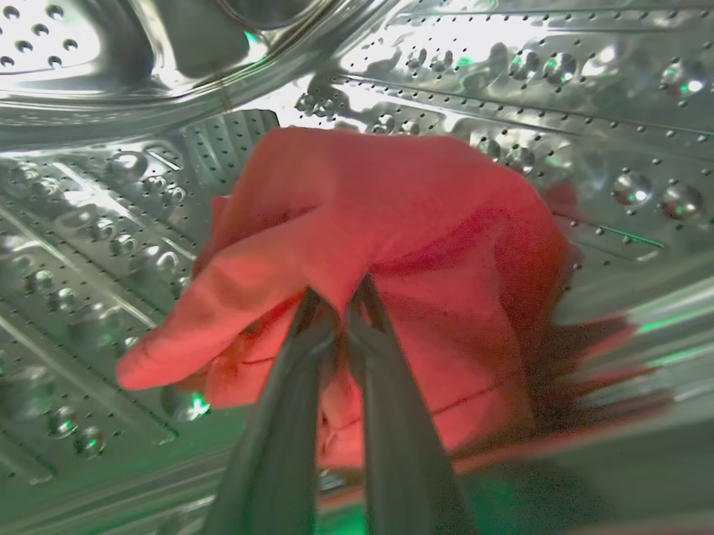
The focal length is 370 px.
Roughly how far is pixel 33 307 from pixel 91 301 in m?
0.03

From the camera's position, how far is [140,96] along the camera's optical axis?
0.25 m

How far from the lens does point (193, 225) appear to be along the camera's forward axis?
0.24 m

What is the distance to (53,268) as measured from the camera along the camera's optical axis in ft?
0.68

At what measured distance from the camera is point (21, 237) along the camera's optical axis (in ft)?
0.67

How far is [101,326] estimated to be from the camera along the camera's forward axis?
203mm

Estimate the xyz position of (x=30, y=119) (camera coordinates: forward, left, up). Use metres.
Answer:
(0.229, 0.216, 0.098)

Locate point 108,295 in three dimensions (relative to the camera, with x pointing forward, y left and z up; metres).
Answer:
(0.210, 0.145, -0.016)

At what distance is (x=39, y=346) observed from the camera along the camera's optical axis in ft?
0.62

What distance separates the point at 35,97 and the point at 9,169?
52 millimetres

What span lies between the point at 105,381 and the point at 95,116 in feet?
0.59

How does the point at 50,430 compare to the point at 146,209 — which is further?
the point at 146,209

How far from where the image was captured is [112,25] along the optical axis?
22.0cm

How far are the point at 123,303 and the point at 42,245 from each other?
6.0 centimetres

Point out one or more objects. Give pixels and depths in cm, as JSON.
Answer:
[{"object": "drum", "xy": [24, 224], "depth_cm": 20.9}]

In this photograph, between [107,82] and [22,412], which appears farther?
[107,82]

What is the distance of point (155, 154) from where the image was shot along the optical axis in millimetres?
251

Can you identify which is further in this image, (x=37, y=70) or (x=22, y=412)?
(x=37, y=70)
